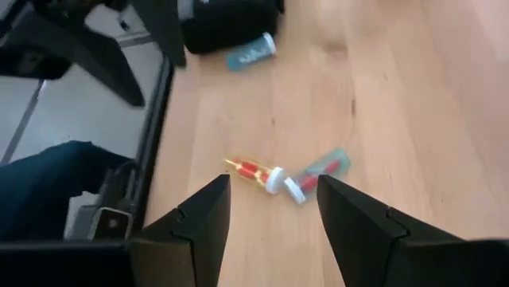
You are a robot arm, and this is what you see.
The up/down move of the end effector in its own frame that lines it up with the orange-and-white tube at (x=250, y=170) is 68 mm down.
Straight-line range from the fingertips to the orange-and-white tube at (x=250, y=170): 168 mm.
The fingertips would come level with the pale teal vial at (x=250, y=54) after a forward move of 256 mm.
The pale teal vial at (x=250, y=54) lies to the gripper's left.
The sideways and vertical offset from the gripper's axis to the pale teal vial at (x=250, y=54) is 14 mm left and 45 mm up.
